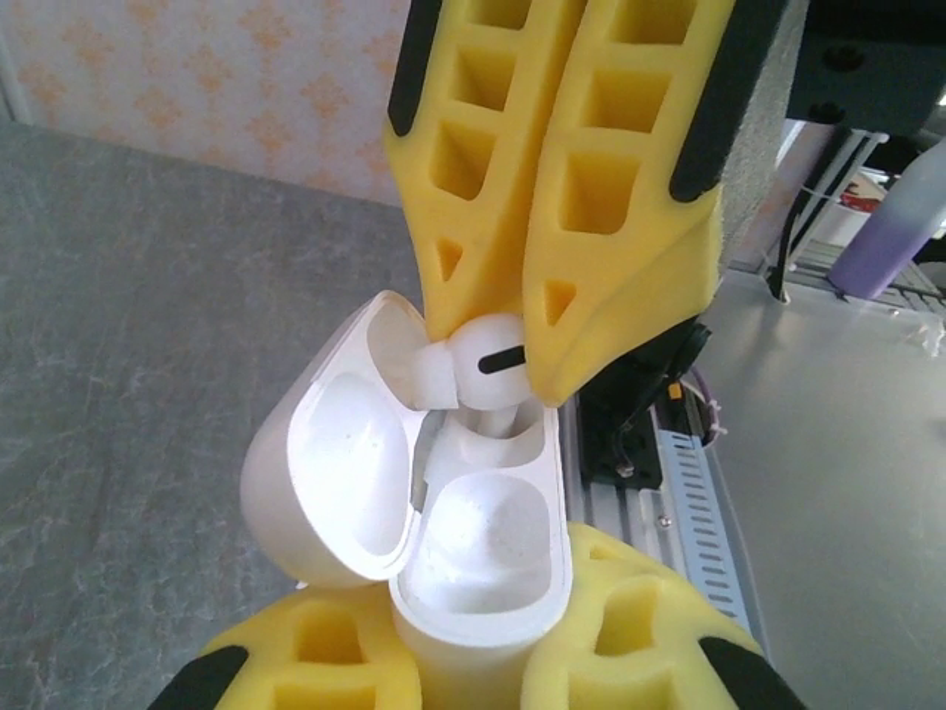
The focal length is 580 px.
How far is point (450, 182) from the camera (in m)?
0.097
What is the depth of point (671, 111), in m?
0.072
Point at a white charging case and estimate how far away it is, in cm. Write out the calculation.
Location: (475, 562)
Edge pixels: (288, 392), (566, 601)
Size in the image = sqrt((566 - 288)^2 + (601 - 392)^2) = 348 px
Real size: about 4.0 cm
Depth = focal length * real size / size in the image = 580 * 4.0 / 348 = 6.7 cm
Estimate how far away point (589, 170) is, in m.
0.081
